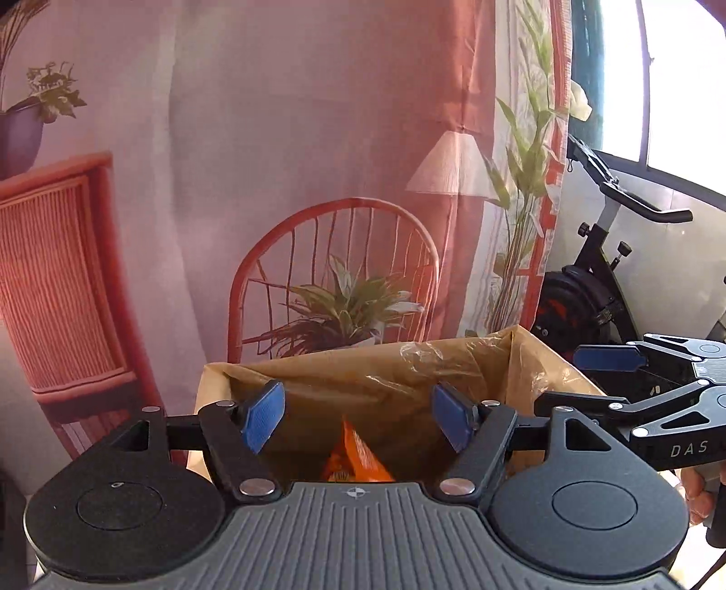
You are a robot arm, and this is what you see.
depth of the plastic bag seen at column 363, row 377
Use a full sentence. Answer: The plastic bag seen at column 363, row 377 is at a depth of 28.9 cm.
Check whether the distance from the camera to the exercise bike seen at column 590, row 295 is below 40 cm. Yes or no? Answer: no
Estimate, in the real 3D scene, the distance from the exercise bike seen at column 590, row 295 to the plastic bag seen at column 363, row 377. Use a full sentence. Answer: The real-world distance between the exercise bike seen at column 590, row 295 and the plastic bag seen at column 363, row 377 is approximately 108.3 cm.
What's the depth to point column 105, row 373? Use a full sentence. Answer: The camera sees point column 105, row 373 at a depth of 35.6 cm.
Tell me the distance from the viewpoint to point column 388, row 272. Use a full sentence. Answer: The depth of point column 388, row 272 is 57.1 cm.
How far is point column 203, row 298 from where the picture was taken? Use a full sentence. Answer: From the viewpoint of this photo, point column 203, row 298 is 41.6 cm away.
What's the range from the camera to point column 579, row 505? Use a full sentence. Answer: The z-distance from the camera to point column 579, row 505 is 4.7 cm.
For my depth test, please say which of point column 426, row 345 and point column 201, row 202 is the farther object. Use a full sentence. Answer: Of the pair point column 426, row 345 and point column 201, row 202, the one farther out is point column 201, row 202.
